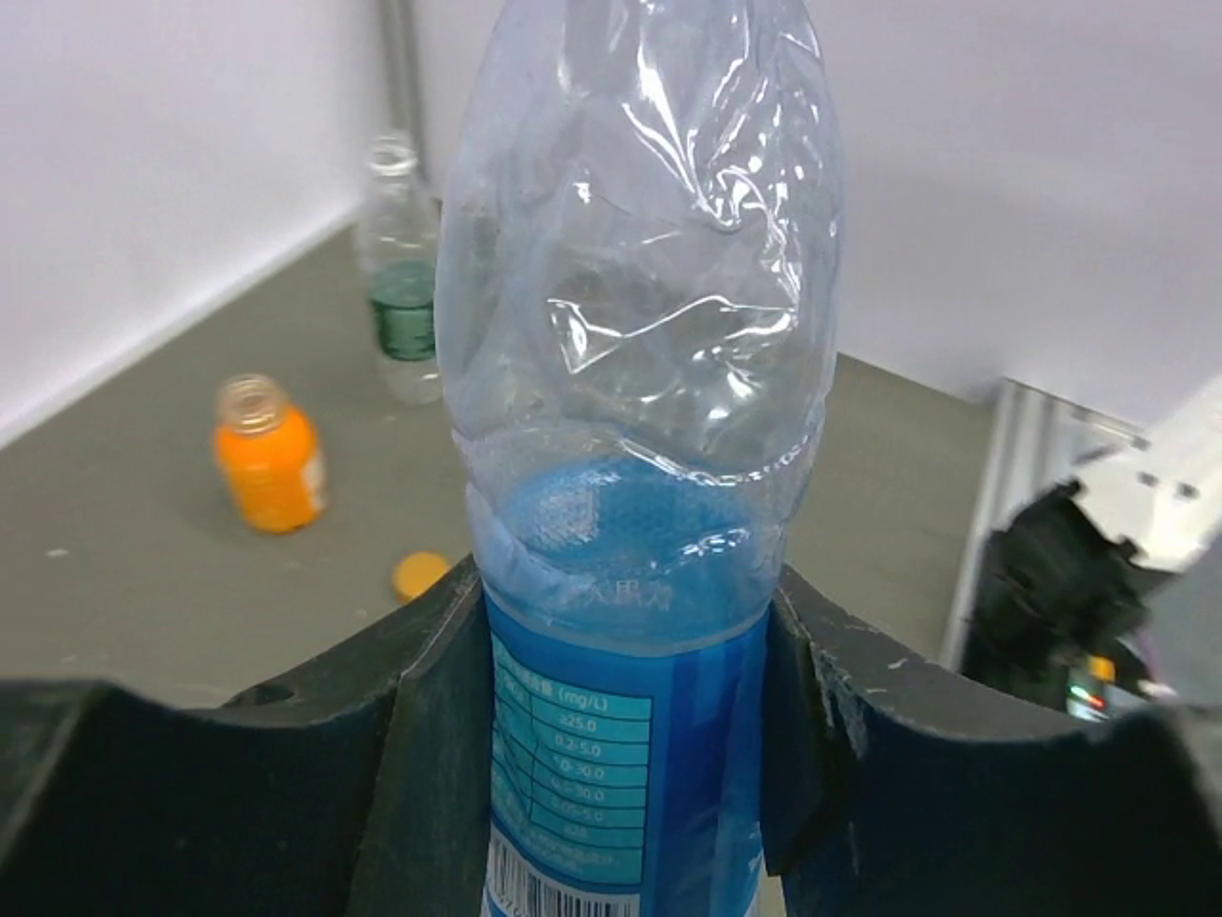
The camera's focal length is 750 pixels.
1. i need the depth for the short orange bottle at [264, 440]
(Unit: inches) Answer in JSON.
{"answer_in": 19.4}
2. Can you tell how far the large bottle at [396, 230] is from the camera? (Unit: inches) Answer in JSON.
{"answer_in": 20.7}
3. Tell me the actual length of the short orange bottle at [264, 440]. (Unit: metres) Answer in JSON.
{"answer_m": 0.117}
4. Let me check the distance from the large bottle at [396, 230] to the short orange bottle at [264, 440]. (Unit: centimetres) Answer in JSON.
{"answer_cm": 17.2}
